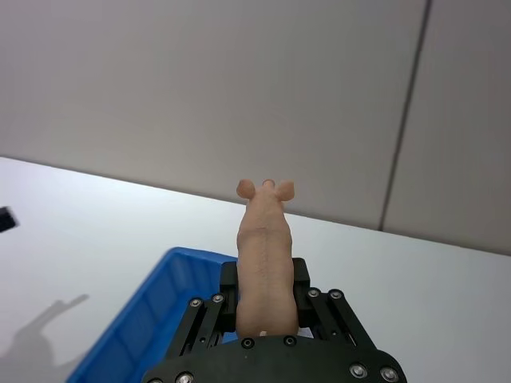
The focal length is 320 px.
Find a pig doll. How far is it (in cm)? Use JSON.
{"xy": [263, 248], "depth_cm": 15.7}
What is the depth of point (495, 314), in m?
0.365
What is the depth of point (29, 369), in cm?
36.1
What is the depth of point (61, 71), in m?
0.573
